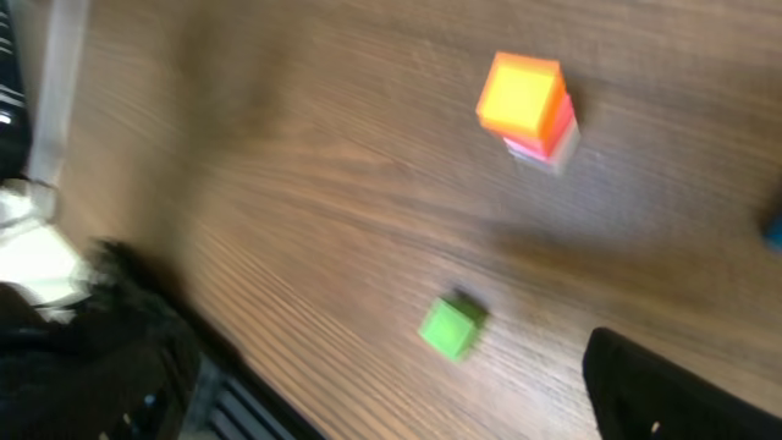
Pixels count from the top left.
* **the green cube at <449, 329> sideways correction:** Right: 0.028 metres
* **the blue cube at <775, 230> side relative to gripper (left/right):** Right
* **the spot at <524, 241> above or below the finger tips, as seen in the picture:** Above
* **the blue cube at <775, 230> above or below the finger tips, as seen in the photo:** Above
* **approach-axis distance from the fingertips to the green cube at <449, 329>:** 0.101 metres
